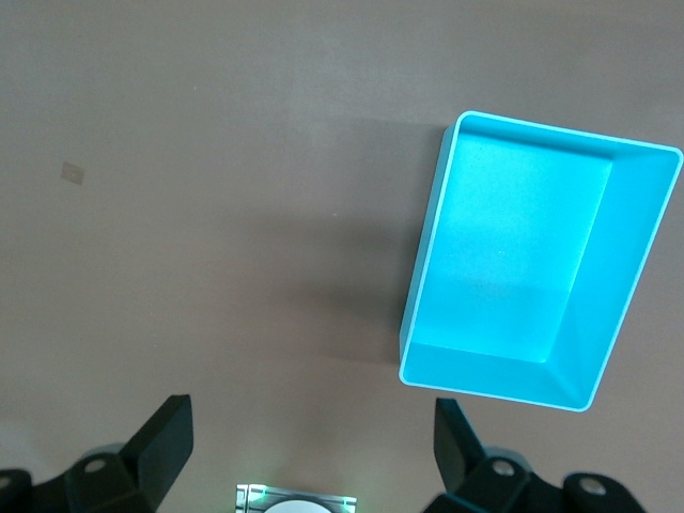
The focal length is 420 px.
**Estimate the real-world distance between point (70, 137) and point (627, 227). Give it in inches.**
27.6 inches

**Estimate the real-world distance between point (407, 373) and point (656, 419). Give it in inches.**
16.2 inches

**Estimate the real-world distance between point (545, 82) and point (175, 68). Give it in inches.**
17.9 inches

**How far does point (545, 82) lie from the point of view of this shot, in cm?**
50.2 centimetres

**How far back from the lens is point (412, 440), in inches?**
25.0 inches

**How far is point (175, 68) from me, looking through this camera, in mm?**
509 millimetres

